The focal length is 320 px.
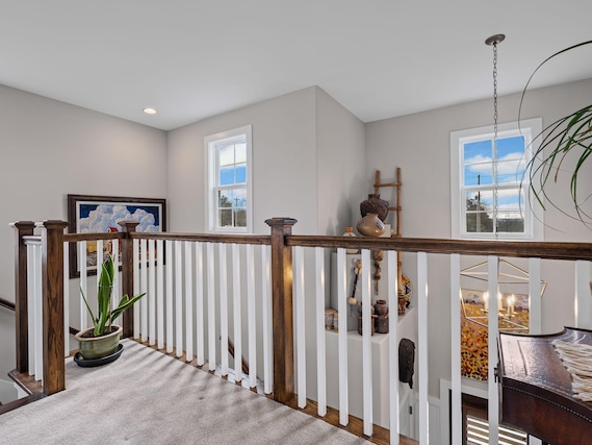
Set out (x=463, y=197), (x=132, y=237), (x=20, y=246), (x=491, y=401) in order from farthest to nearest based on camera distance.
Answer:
(x=463, y=197)
(x=132, y=237)
(x=20, y=246)
(x=491, y=401)

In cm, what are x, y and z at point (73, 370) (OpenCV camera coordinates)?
(-154, 102, 215)

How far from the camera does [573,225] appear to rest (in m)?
3.16

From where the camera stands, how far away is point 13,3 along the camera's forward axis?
1936 millimetres

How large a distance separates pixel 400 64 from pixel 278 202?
1.74 m

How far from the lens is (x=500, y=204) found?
3.61 metres

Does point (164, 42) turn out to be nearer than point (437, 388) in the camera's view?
Yes

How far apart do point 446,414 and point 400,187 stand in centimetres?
271

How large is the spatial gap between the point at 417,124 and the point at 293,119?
1675 mm

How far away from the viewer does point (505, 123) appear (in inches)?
137

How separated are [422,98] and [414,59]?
0.91m

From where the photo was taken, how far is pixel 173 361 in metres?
2.32

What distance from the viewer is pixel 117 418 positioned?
64.7 inches

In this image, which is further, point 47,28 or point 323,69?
point 323,69

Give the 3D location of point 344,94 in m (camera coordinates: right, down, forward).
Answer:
(0.52, -1.37, 3.43)

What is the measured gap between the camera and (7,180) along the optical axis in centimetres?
300

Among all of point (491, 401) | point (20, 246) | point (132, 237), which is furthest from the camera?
point (132, 237)

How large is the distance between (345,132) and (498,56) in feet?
5.24

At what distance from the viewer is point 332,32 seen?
92.3 inches

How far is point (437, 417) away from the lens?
3.79m

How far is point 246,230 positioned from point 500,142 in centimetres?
306

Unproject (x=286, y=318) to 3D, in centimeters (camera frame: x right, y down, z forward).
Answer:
(-6, 55, 185)

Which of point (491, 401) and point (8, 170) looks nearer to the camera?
point (491, 401)
